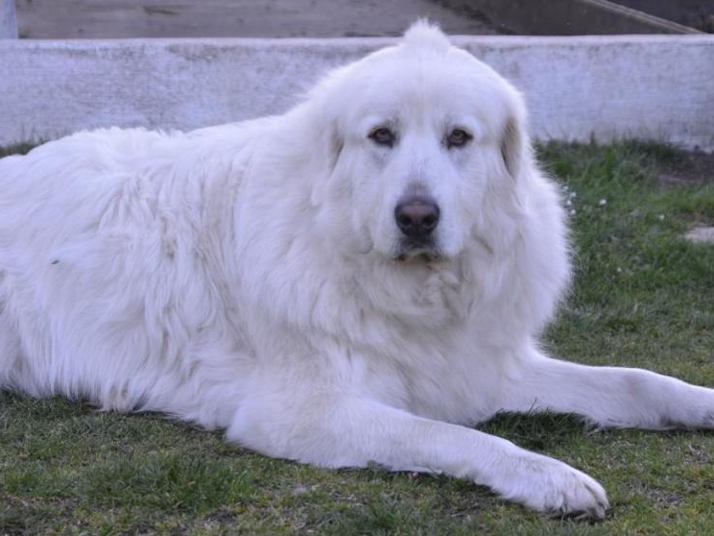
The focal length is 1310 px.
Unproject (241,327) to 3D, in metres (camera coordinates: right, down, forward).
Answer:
(-0.36, 0.19, 4.11)

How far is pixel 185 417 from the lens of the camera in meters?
4.08

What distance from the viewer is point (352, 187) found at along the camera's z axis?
12.3ft

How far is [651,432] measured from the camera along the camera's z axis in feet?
13.0

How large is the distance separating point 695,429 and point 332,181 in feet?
4.29

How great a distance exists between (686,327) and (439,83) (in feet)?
6.05

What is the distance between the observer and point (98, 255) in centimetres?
426

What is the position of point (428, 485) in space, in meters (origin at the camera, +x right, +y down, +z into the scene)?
(0.19, 0.58, 3.51)

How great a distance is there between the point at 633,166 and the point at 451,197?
3.48m

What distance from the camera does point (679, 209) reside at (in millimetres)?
6345

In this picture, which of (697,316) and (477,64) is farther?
(697,316)

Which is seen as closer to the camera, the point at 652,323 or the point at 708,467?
the point at 708,467

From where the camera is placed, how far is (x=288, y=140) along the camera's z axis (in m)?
4.08

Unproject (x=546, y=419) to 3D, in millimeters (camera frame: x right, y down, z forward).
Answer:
(577, 461, 4053)

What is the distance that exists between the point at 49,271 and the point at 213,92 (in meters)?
2.97

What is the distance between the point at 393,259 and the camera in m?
3.75

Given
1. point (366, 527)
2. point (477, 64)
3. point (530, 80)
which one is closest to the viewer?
point (366, 527)

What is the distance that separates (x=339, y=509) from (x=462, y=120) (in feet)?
3.74

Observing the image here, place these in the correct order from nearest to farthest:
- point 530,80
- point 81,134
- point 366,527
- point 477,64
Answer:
1. point 366,527
2. point 477,64
3. point 81,134
4. point 530,80

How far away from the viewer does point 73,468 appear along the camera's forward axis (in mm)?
3645

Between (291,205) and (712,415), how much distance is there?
54.9 inches

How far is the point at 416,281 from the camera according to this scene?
3.81 m

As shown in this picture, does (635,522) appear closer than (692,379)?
Yes
